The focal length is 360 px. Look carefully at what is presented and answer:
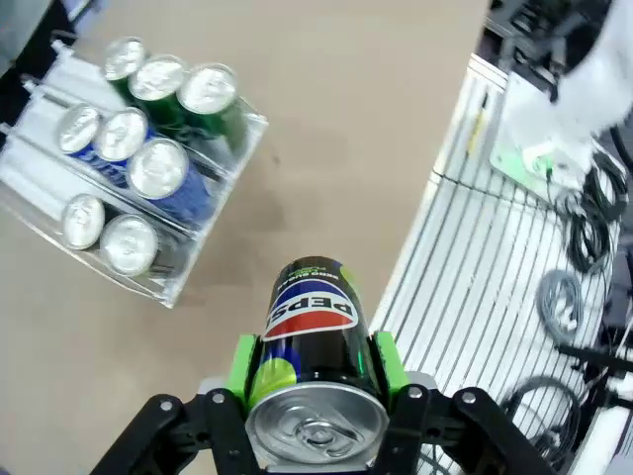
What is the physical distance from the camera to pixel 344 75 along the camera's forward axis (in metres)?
0.45

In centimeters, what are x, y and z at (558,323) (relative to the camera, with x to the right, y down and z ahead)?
(46.5, 16.2, 56.8)

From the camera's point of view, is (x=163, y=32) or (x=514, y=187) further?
(x=514, y=187)

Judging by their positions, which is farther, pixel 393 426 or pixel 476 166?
pixel 476 166

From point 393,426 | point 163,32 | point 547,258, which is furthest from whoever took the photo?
point 547,258

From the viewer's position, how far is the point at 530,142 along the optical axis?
0.56 m

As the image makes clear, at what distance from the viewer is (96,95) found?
401 mm

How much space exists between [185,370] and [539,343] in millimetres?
611

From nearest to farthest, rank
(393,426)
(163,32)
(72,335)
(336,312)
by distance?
(393,426)
(336,312)
(72,335)
(163,32)

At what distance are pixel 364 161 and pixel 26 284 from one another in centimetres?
48.9

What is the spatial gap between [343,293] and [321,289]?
0.033 feet

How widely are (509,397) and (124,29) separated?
0.91 metres

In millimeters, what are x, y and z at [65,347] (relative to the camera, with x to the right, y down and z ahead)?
(-328, 140, 365)

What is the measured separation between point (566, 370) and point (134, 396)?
0.77 m

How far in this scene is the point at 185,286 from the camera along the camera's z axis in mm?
393

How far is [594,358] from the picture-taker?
0.42 meters

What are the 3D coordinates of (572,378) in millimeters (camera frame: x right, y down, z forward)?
(527, 288, 566)

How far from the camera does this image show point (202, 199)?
13.36 inches

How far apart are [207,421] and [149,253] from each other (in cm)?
21.3

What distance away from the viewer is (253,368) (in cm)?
12.8

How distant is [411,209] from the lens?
17.06 inches

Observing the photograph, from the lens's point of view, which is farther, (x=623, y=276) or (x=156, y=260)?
(x=623, y=276)

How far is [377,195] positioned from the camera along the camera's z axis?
1.413ft
